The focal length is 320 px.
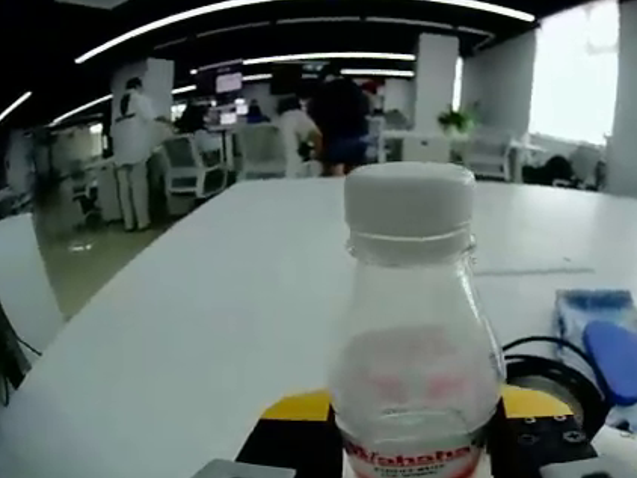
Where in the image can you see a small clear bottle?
(411, 364)

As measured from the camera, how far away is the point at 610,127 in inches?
77.78

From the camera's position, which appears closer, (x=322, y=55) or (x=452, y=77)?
(x=452, y=77)

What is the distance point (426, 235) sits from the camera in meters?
0.067

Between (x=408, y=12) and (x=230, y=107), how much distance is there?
322.8 cm

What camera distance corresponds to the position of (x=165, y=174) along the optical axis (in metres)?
2.960

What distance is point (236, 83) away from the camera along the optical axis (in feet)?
10.002

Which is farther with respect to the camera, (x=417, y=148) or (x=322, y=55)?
(x=322, y=55)

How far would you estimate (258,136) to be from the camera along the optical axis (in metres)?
2.599

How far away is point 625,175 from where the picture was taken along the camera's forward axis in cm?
87.7

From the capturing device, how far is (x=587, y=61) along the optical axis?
211.7cm

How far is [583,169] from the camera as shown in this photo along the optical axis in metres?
1.982

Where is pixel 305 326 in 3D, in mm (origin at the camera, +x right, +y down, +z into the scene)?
(-15, 84, 304)

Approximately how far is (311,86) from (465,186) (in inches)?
131.56

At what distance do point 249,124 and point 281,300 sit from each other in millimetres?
2594

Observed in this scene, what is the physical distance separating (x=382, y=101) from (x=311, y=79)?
2.864 m

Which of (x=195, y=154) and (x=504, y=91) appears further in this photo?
(x=504, y=91)

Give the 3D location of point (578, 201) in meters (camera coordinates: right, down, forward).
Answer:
(0.751, -0.126, 0.710)
